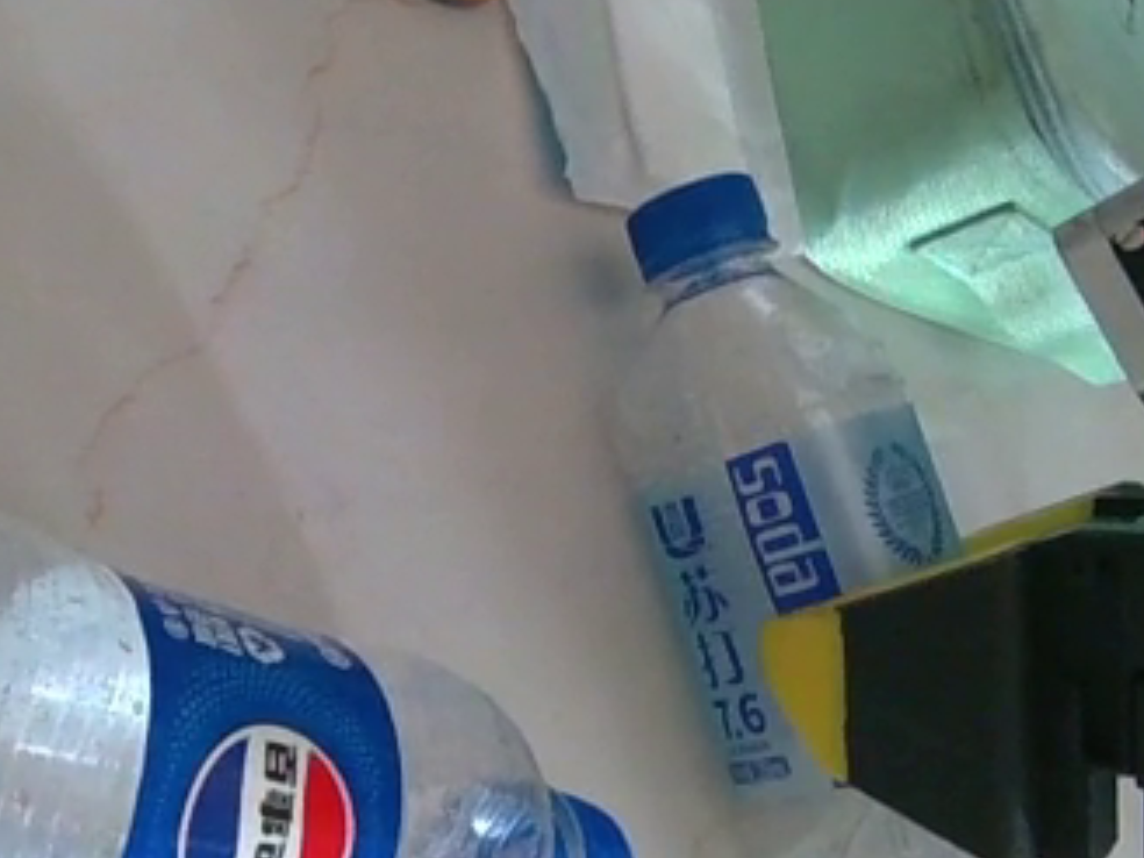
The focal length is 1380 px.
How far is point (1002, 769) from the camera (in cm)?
24.8
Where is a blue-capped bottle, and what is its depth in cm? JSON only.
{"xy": [776, 455], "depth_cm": 30.4}
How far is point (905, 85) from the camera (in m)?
0.390
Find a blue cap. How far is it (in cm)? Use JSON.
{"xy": [713, 211], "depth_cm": 31.6}
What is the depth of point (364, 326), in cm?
28.7
